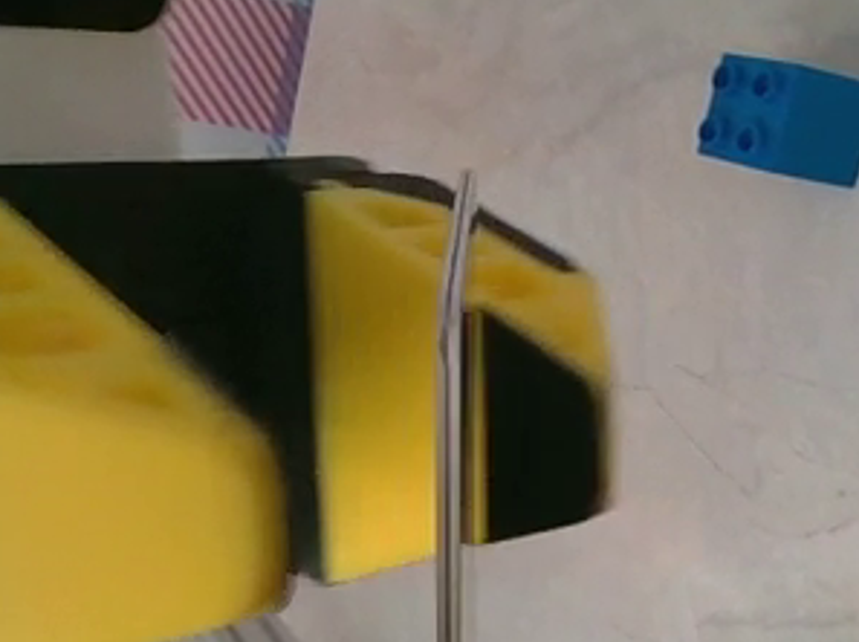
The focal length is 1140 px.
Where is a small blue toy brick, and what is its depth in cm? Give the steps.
Location: (799, 120)
Opposite edges: (775, 173), (801, 66)
Span in pixels = √((801 - 775)² + (173 - 66)²) = 110 px
Actual span ≈ 3.1 cm
Distance = focal length · actual span / span in pixels = 1140 · 3.1 / 110 = 32.1 cm
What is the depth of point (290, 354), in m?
0.167
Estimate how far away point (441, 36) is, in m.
0.565
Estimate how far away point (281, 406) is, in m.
0.171
